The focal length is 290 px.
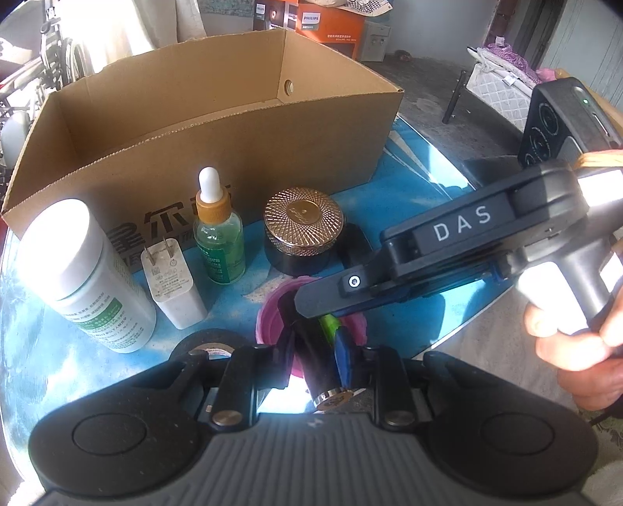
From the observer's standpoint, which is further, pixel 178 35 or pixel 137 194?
pixel 178 35

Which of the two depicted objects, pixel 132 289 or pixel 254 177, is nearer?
pixel 132 289

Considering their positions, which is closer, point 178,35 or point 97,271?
point 97,271

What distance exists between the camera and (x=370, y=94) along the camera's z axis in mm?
195

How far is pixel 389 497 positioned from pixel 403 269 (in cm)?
8.1

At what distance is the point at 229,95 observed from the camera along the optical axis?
335 mm

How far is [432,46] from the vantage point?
2.184m

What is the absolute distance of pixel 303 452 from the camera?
0.050 meters

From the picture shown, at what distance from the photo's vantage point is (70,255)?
0.315 ft

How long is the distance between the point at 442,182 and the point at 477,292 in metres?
0.156

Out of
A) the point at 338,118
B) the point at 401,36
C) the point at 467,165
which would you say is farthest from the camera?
the point at 401,36

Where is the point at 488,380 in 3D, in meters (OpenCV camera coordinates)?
(0.051, 0.033, 0.069)

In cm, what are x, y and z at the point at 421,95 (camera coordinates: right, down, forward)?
(73.5, -115.2, 164.1)

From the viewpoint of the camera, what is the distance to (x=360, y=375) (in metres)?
0.095

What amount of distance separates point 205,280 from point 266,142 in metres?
0.114

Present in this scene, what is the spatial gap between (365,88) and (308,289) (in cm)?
21.1

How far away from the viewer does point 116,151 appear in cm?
28.5

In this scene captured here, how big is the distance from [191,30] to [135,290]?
1.431 metres

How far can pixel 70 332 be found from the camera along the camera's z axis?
17.3cm

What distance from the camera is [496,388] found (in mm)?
63

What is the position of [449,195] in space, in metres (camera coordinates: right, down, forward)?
(0.166, -0.084, 0.322)

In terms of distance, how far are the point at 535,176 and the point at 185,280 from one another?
183mm

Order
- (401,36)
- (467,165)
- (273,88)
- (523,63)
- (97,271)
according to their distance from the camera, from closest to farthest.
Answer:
(97,271) < (273,88) < (467,165) < (523,63) < (401,36)
